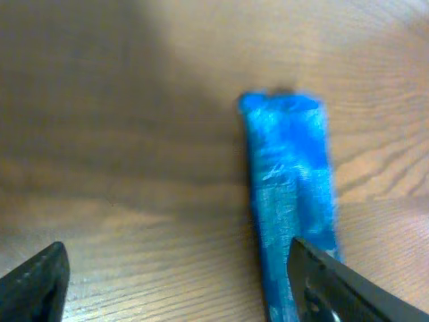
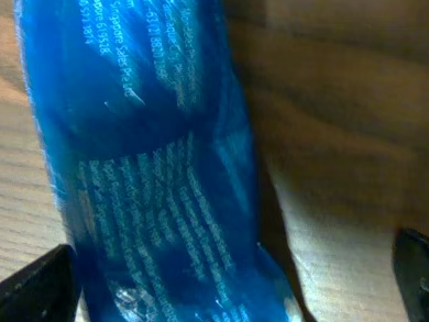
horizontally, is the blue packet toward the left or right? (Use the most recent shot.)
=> left
